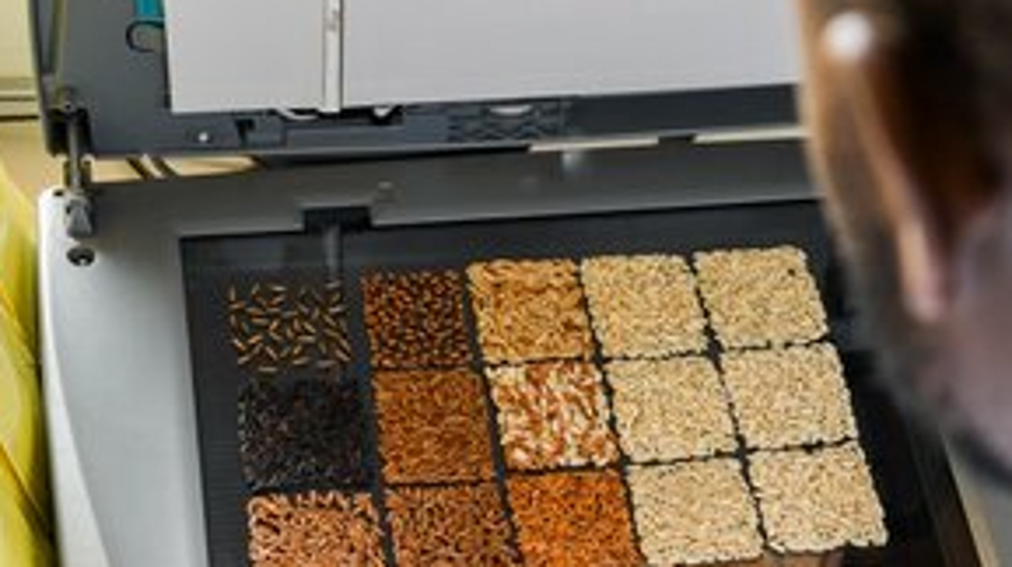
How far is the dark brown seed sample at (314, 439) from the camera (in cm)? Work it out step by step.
Opposite edges: (238, 432), (372, 432)
Actual size: about 7.0 cm
Size in pixels = 372 - 238 = 134 px
Focal length: about 2260 px
Distance from the camera = focal length * actual size / size in pixels = 2260 * 7.0 / 134 = 118.1 cm
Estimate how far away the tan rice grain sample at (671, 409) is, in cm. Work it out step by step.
Opposite edges: (612, 409), (730, 410)
Actual size: about 6.3 cm
Size in pixels = sqrt((730 - 612)^2 + (410 - 409)^2) = 118 px
Distance from the camera = focal length * actual size / size in pixels = 2260 * 6.3 / 118 = 120.7 cm
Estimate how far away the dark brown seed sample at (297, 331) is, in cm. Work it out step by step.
Opposite edges: (226, 323), (349, 323)
Actual size: about 6.6 cm
Size in pixels = 349 - 226 = 123 px
Distance from the camera = focal length * actual size / size in pixels = 2260 * 6.6 / 123 = 121.3 cm
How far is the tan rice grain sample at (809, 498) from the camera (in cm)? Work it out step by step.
Opposite edges: (754, 496), (879, 497)
Actual size: about 6.6 cm
Size in pixels = sqrt((879 - 754)^2 + (497 - 496)^2) = 125 px
Distance from the camera = focal length * actual size / size in pixels = 2260 * 6.6 / 125 = 119.3 cm
